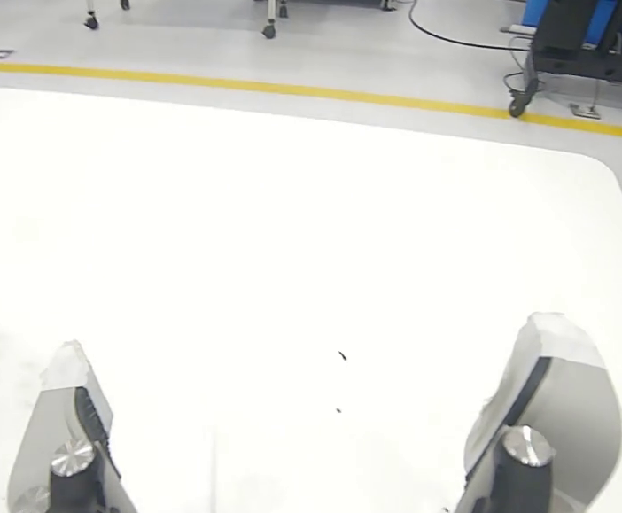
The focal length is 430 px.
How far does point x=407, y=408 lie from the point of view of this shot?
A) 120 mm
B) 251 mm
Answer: B
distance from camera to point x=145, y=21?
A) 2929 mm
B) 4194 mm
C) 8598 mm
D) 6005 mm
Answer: A
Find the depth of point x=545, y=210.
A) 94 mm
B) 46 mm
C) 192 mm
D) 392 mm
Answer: D
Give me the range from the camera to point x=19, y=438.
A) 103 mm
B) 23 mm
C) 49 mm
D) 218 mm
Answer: D
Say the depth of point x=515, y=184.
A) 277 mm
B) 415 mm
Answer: B
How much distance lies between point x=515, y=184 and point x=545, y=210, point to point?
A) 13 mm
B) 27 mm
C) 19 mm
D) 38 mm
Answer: D
